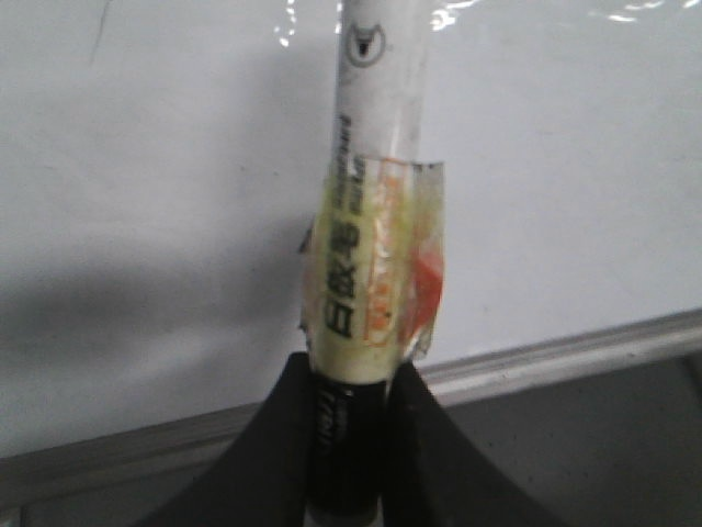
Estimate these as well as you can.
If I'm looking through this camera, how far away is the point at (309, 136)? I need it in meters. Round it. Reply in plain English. The camera is separated from the point at (309, 136) by 0.15 m.
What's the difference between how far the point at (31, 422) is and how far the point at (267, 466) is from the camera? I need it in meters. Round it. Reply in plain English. Behind the point at (267, 466), at a greater camera distance, sits the point at (31, 422), by 0.10 m.
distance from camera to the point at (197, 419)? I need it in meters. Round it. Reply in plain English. In camera coordinates, the point at (197, 419) has a depth of 0.19 m.
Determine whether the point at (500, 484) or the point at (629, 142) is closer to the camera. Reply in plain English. Of the point at (500, 484) and the point at (629, 142), the camera is closer to the point at (500, 484).
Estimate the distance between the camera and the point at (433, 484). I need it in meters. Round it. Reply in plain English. The depth of the point at (433, 484) is 0.07 m.
